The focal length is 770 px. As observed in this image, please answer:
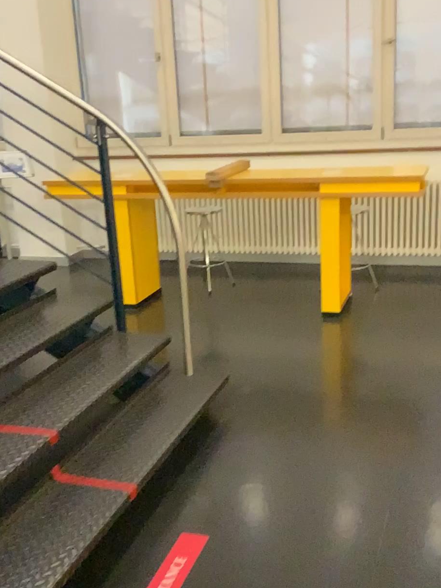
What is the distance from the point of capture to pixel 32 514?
2472mm

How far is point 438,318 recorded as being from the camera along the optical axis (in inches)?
184

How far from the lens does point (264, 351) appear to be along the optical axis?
4.27 m

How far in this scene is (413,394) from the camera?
3.62 meters

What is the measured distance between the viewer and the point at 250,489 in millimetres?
2871

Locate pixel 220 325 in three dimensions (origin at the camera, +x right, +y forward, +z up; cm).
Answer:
(0, 469, -19)

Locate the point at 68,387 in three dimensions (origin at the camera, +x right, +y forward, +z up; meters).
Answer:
(-0.61, 3.08, -0.37)

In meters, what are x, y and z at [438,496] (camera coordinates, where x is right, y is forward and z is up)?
(0.78, 2.73, -0.72)

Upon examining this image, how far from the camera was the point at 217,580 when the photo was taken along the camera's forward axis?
2.36 meters

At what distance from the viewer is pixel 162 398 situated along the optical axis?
132 inches

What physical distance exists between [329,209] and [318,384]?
4.39 feet

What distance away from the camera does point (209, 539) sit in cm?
257

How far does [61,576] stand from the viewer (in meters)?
2.16
